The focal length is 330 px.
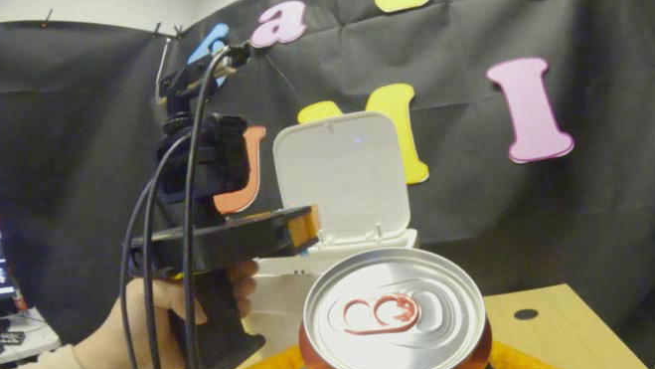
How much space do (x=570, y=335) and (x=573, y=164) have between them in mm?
450

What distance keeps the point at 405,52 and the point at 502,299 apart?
801 millimetres

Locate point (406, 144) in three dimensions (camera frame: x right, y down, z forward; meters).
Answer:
(0.201, -0.119, 0.802)

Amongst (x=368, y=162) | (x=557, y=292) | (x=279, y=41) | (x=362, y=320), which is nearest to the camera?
(x=362, y=320)

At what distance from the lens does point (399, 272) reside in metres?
0.108

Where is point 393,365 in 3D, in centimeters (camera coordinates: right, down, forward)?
(1.7, 6.2, 8.1)

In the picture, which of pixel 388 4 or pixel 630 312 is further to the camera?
pixel 388 4

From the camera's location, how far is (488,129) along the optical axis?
692mm

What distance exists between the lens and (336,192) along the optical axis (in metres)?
0.462

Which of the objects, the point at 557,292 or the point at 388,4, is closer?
the point at 557,292

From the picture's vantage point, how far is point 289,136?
48.0 centimetres

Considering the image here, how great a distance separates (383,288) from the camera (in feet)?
0.339

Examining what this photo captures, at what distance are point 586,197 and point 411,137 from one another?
0.482m

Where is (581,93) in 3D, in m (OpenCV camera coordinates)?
(0.596, -0.268, 0.555)

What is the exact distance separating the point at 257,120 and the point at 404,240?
77.1 centimetres

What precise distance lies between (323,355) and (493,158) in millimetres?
730

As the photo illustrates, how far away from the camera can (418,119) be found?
78.7cm

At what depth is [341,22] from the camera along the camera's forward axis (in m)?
0.911

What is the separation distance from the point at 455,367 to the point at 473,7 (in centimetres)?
97.9

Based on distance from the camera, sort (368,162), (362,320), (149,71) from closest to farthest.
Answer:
1. (362,320)
2. (368,162)
3. (149,71)

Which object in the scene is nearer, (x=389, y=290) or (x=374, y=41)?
(x=389, y=290)

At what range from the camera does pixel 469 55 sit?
72.5cm

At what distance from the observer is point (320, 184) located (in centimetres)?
47.1
